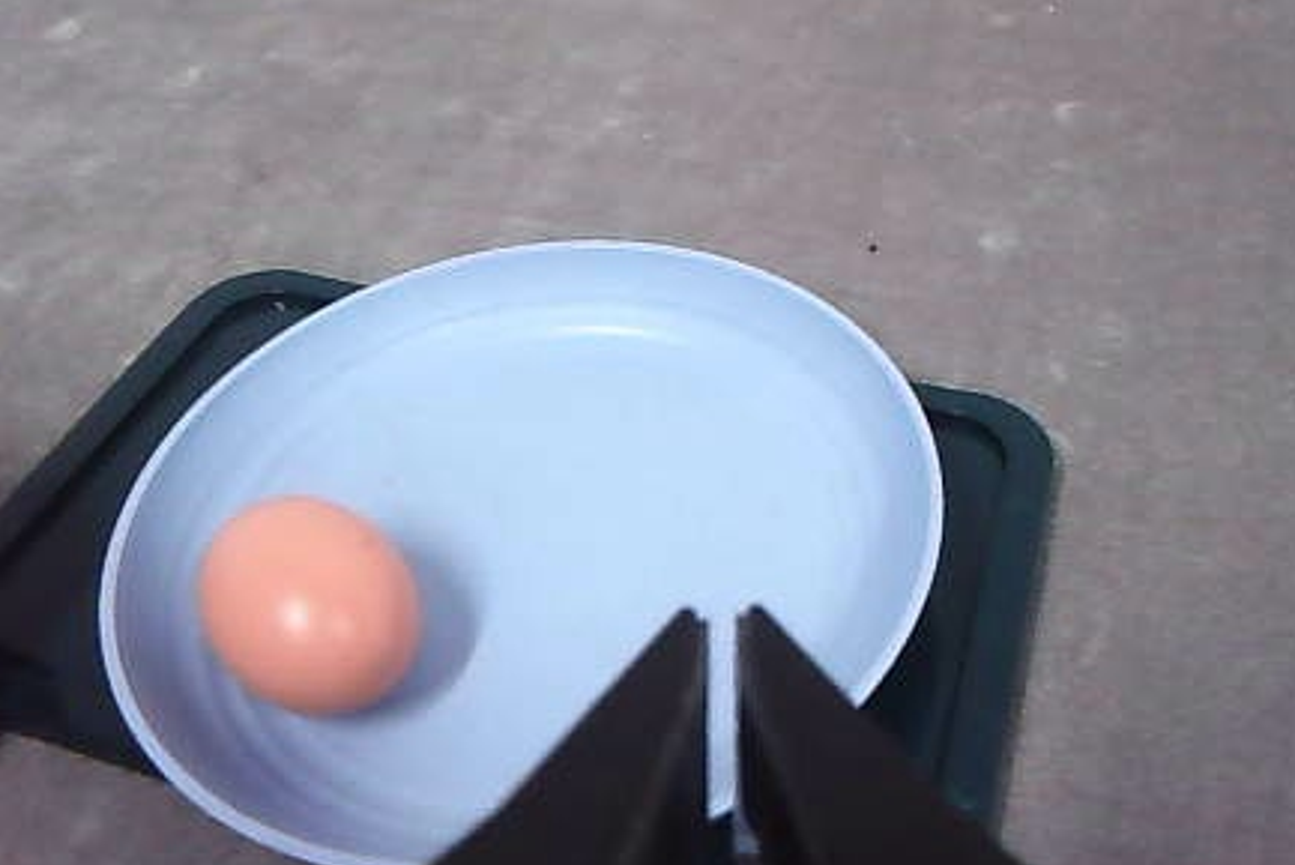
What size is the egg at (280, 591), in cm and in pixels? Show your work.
True size ≈ 5.0 cm
Edges: (205, 554), (411, 657)
Size in pixels = √((411 - 205)² + (657 - 554)²) = 230 px
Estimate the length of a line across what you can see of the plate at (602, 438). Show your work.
True size ≈ 19.6 cm
Edges: (99, 634), (937, 465)
Size in pixels = √((937 - 99)² + (634 - 465)²) = 855 px
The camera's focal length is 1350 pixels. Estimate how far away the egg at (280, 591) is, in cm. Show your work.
Distance from the camera = focal length × true size / size in pixels = 1350 × 5.0 / 230 = 29.3 cm
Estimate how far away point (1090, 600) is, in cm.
33.5
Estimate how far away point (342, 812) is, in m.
0.289
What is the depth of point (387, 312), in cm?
38.9
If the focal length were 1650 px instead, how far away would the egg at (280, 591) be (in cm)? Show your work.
Distance from the camera = focal length × true size / size in pixels = 1650 × 5.0 / 230 = 35.9 cm
